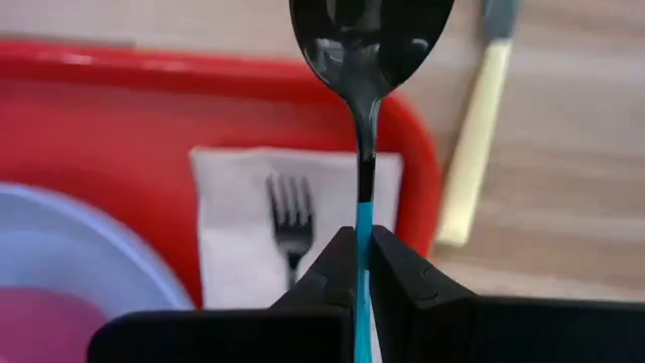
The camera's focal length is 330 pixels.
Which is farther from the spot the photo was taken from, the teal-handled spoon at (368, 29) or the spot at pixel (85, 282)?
The spot at pixel (85, 282).

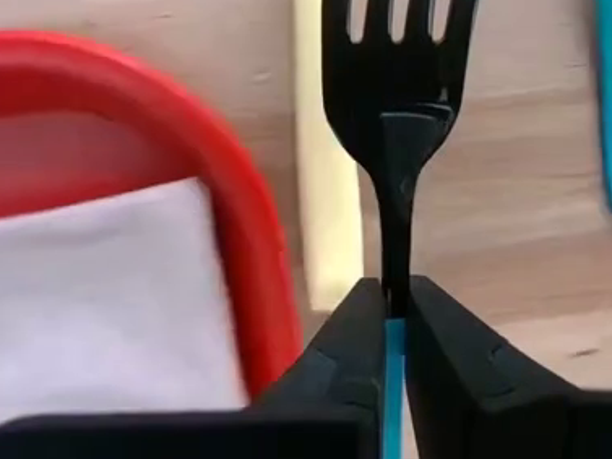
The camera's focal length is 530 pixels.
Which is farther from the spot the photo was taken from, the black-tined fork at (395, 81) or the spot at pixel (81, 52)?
The spot at pixel (81, 52).

